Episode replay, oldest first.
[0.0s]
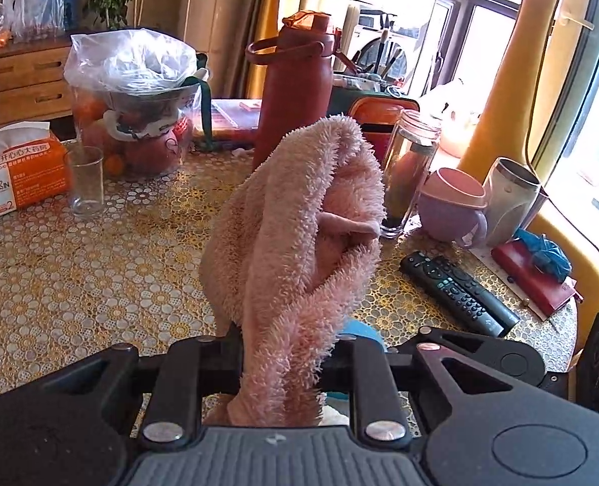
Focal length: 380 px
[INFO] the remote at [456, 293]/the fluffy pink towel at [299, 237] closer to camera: the fluffy pink towel
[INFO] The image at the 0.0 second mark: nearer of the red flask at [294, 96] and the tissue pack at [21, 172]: the tissue pack
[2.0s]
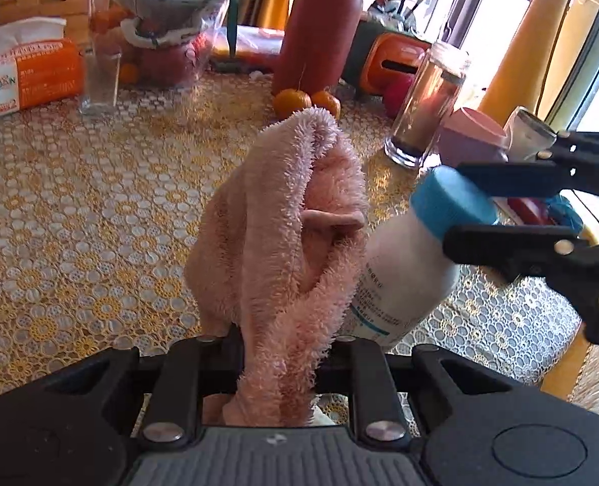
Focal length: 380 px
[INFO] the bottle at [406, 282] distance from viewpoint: 16.5 cm
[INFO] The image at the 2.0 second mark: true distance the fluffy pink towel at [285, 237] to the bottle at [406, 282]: 7.4 cm
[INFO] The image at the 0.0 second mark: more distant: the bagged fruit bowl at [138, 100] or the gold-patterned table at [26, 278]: the bagged fruit bowl
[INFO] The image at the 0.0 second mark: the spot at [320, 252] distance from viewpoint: 12.5 cm
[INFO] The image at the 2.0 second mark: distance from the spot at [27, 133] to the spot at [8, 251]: 18.0 cm
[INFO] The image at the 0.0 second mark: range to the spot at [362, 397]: 7.4 cm
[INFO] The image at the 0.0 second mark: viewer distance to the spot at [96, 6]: 129.9 cm
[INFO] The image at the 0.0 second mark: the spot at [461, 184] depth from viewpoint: 54.8 cm
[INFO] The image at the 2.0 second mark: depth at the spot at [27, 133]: 32.9 cm
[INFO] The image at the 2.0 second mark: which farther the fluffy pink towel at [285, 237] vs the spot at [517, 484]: the fluffy pink towel at [285, 237]
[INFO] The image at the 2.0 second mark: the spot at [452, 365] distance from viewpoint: 8.5 cm
